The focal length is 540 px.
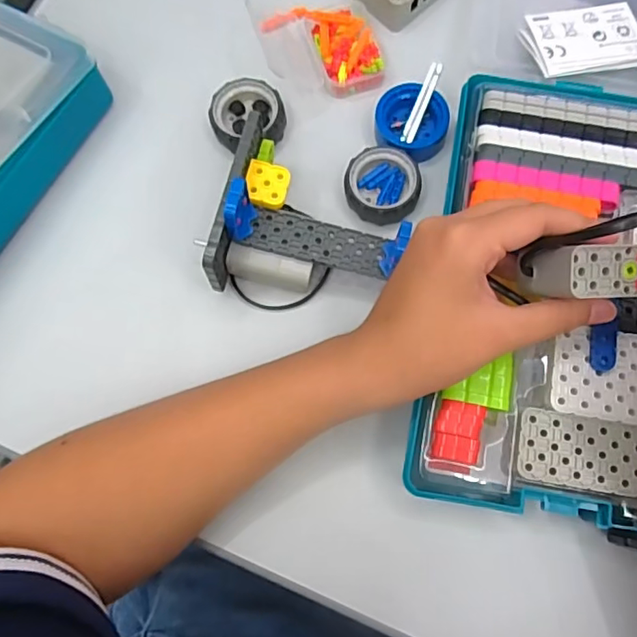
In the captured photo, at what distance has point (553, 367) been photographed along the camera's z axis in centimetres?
28.7

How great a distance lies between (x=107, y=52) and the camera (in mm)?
400

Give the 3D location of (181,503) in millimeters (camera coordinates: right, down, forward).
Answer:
(-67, 93, 270)

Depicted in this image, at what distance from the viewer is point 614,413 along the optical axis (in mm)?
277

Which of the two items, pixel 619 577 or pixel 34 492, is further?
pixel 619 577

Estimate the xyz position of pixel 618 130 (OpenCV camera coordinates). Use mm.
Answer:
(184, -113, 322)

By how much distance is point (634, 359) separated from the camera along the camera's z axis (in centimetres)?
28.4

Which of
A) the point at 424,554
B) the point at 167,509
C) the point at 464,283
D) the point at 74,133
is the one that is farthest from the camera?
the point at 74,133

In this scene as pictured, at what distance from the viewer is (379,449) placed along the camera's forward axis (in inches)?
12.47

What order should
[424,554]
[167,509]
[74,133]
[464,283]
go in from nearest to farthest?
[464,283] < [167,509] < [424,554] < [74,133]

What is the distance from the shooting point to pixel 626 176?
12.34 inches

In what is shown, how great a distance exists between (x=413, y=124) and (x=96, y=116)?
0.21 metres

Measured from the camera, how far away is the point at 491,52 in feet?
1.21

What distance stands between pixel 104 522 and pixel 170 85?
289 mm

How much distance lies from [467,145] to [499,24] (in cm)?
11.1

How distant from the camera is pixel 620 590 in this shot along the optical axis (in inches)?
11.20

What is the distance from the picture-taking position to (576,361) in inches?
11.29

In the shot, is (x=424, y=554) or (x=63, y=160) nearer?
(x=424, y=554)

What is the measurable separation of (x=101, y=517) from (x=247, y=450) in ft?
0.24

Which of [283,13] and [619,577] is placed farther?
[283,13]

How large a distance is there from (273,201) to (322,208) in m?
0.05

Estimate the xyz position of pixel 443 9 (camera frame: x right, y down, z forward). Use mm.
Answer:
(91, -216, 391)

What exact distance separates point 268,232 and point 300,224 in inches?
0.76
